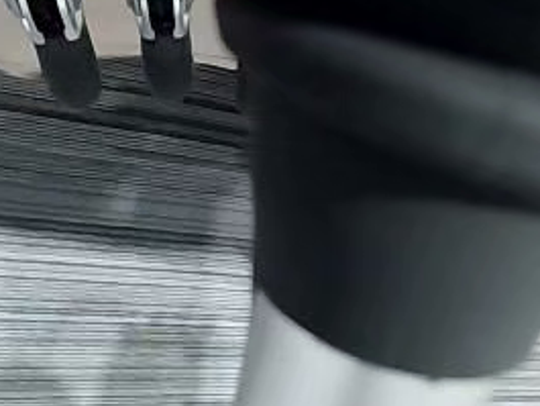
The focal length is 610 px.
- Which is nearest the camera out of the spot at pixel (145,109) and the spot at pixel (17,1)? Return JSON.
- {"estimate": "spot at pixel (17,1)"}
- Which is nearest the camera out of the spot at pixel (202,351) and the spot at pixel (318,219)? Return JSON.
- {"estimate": "spot at pixel (318,219)"}
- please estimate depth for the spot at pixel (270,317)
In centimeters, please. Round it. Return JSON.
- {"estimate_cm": 7}
